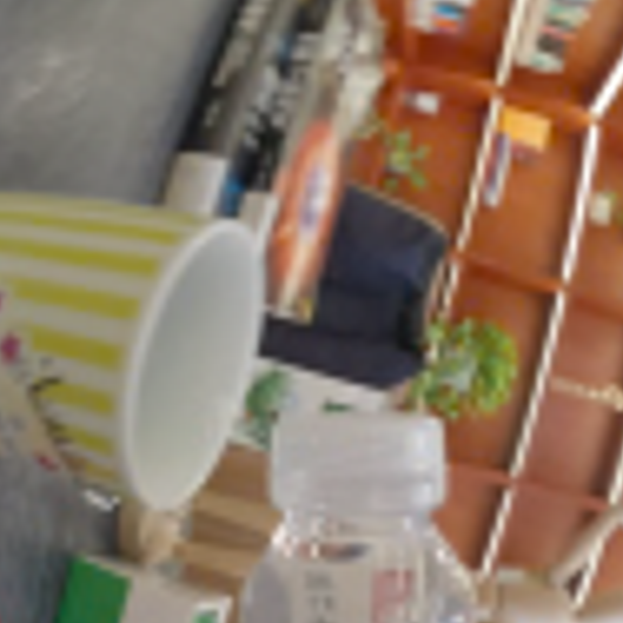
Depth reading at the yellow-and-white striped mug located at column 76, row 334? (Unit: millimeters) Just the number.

113

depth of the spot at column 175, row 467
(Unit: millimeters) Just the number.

156

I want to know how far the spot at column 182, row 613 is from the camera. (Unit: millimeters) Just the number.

242

